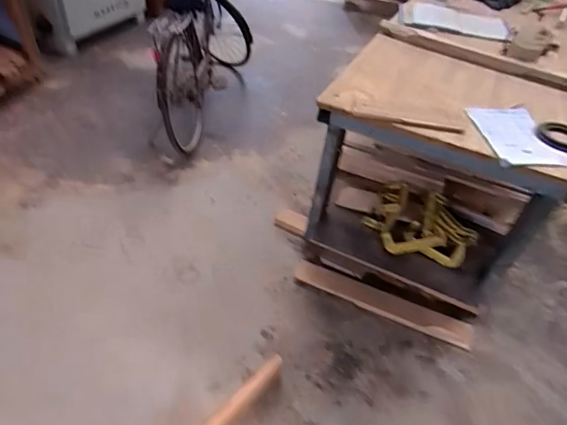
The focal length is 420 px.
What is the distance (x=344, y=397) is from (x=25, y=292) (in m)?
1.23

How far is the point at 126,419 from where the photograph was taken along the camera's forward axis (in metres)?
1.31

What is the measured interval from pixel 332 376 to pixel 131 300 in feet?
2.71

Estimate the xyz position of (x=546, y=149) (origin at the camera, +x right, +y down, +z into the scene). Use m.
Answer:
(0.794, -0.190, 1.299)

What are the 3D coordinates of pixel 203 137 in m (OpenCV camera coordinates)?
(-0.451, -0.420, 2.339)

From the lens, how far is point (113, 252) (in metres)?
1.74

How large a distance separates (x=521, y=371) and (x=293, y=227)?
1.04 meters

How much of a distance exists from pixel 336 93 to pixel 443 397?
1084mm

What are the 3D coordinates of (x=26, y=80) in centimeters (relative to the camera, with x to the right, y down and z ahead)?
(-126.2, -65.0, 201.2)

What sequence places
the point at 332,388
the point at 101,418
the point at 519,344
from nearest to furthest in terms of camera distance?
the point at 101,418 < the point at 332,388 < the point at 519,344

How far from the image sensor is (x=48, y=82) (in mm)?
2286

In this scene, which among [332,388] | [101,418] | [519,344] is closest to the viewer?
[101,418]

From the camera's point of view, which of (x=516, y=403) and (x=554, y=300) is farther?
(x=554, y=300)

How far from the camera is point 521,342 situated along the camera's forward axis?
167.4 centimetres

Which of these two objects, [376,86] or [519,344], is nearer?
[376,86]

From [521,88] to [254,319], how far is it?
4.448 ft

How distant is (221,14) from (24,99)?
111.9 centimetres

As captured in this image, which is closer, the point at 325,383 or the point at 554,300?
the point at 325,383

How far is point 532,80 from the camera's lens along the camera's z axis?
1.63 metres

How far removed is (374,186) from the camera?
6.562ft

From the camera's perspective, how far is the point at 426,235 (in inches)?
67.09

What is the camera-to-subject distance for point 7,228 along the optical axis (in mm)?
1673

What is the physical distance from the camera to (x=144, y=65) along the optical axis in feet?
7.38
